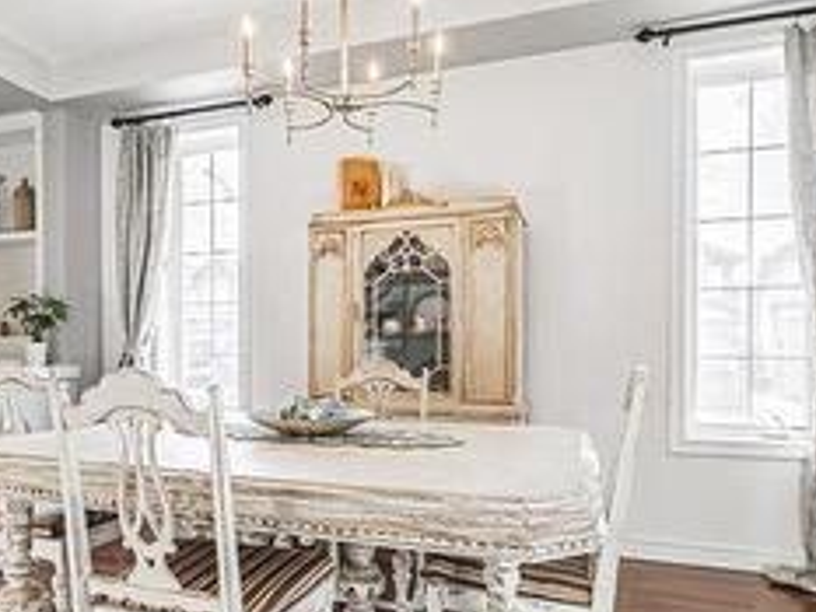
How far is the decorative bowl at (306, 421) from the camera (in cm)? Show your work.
Endpoints: (252, 419), (373, 419)
True size ≈ 35.7 cm
Size in the image = 373 − 252 = 121 px
Focal length ≈ 710 px
Distance from the camera = focal length × true size / size in the image = 710 × 35.7 / 121 = 209.5 cm
